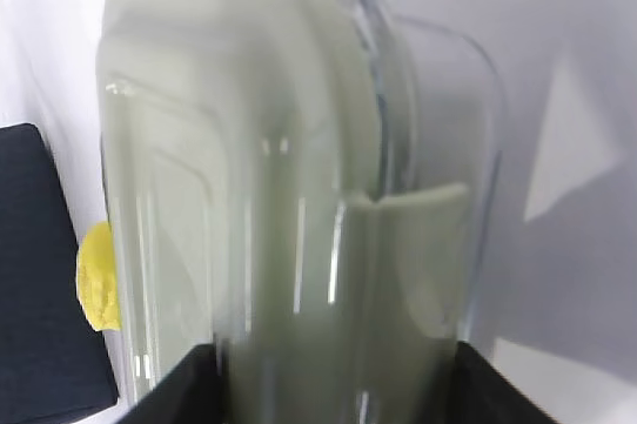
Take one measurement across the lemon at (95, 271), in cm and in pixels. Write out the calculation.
True size ≈ 5.3 cm
Edges: (91, 227), (101, 330)
Apparent size = √((101 - 91)² + (330 - 227)²) = 103 px
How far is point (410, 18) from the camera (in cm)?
13.3
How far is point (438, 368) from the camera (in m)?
0.105
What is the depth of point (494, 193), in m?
0.124
